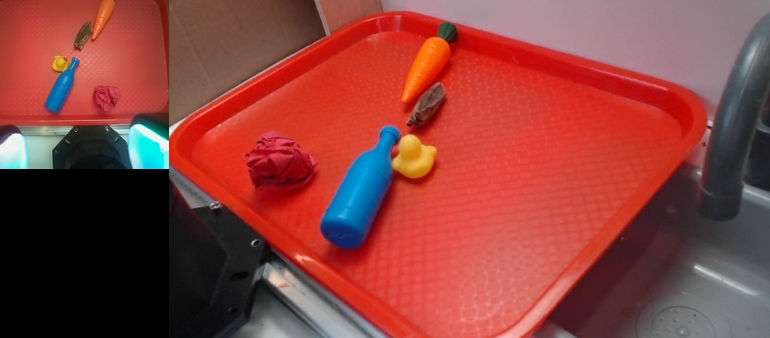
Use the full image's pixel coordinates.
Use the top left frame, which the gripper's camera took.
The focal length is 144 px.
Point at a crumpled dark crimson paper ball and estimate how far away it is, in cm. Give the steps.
Location: (106, 97)
Edges: (106, 111), (107, 85)
Apparent size = sqrt((107 - 106)**2 + (111 - 85)**2) = 26 px
Physical size ~ 4.5 cm
Depth = focal length * physical size / apparent size = 144 * 4.5 / 26 = 24.9 cm
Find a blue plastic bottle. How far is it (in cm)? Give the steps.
Location: (62, 87)
Edges: (50, 110), (77, 58)
Apparent size = sqrt((77 - 50)**2 + (110 - 58)**2) = 59 px
Physical size ~ 10.9 cm
Depth = focal length * physical size / apparent size = 144 * 10.9 / 59 = 26.6 cm
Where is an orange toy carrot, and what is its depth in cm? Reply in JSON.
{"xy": [103, 12], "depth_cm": 29.3}
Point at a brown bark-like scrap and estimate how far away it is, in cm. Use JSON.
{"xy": [83, 34], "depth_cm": 28.9}
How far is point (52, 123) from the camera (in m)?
0.278
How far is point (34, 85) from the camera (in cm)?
29.2
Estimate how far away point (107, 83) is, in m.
0.296
